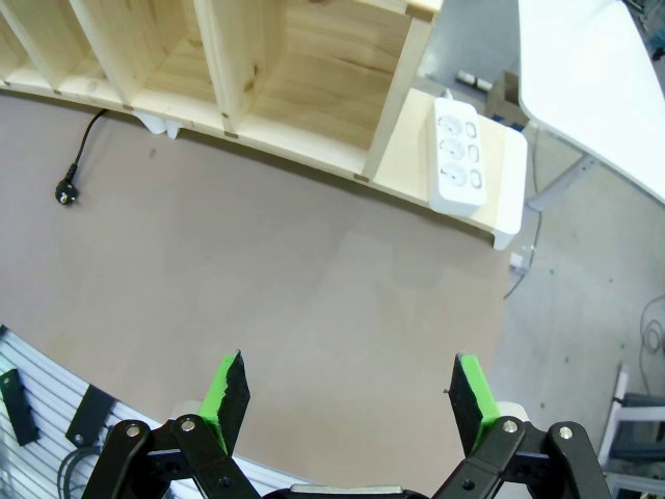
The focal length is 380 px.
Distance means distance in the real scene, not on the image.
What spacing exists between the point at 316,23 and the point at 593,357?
185.0 cm

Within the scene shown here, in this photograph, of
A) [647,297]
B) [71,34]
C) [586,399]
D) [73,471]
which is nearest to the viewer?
[71,34]

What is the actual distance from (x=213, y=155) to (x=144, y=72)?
182 mm

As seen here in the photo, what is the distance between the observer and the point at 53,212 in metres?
0.496

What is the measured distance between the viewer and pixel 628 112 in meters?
0.748

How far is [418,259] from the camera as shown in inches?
21.13

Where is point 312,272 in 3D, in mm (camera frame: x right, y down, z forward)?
(-29, 20, 515)

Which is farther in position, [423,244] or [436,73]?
[436,73]

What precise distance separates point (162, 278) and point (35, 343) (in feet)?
0.800

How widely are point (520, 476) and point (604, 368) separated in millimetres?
1976

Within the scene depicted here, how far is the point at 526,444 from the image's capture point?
8.2 centimetres

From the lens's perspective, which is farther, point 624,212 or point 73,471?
point 624,212

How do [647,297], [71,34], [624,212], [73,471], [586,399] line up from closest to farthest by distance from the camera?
[71,34]
[73,471]
[586,399]
[647,297]
[624,212]

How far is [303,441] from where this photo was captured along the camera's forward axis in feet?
1.470

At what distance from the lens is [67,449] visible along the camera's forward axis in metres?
0.509

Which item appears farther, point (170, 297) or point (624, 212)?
point (624, 212)

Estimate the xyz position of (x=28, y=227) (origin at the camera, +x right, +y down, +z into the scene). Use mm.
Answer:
(-512, -52, 483)

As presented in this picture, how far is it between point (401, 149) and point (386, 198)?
0.078m

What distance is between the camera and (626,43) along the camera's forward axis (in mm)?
888

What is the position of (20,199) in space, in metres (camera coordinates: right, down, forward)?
(-0.554, -0.104, 0.495)

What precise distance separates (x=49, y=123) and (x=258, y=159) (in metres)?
0.444

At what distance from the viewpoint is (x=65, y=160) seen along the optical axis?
0.525 m

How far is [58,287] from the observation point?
465 millimetres
